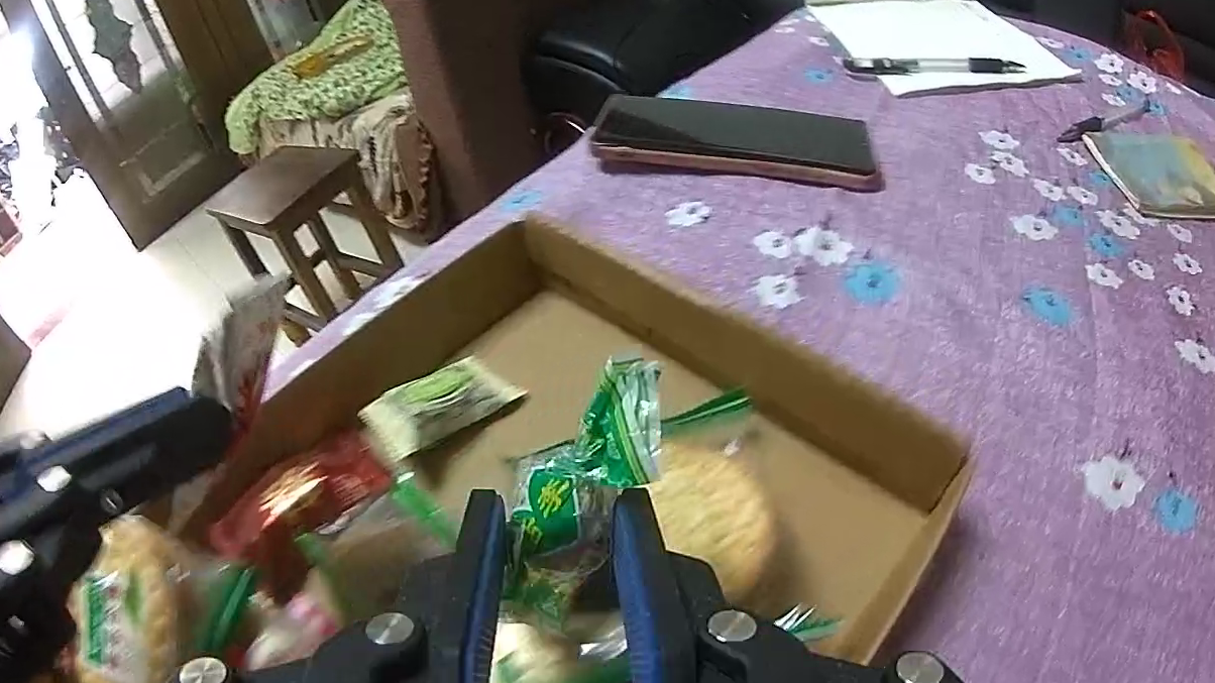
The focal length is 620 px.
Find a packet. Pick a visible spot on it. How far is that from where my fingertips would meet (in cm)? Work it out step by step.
Where the fingertips would meet: pixel (561, 515), depth ≈ 12.9 cm
Packet: pixel (435, 406), depth ≈ 22.1 cm
Ahead = object depth − fingertip depth = 22.1 − 12.9 = 9.2 cm
Right of the fingertips ≈ -4.5 cm
Down from the fingertips ≈ -1.4 cm
Distance = √(ahead² + right² + down²) = √(9.2² + (-4.5)² + (-1.4)²) = 10.3 cm
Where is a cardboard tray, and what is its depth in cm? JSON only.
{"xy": [861, 474], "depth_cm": 18.4}
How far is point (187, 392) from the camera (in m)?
0.130
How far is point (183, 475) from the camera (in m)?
0.120
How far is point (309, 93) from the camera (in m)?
1.742
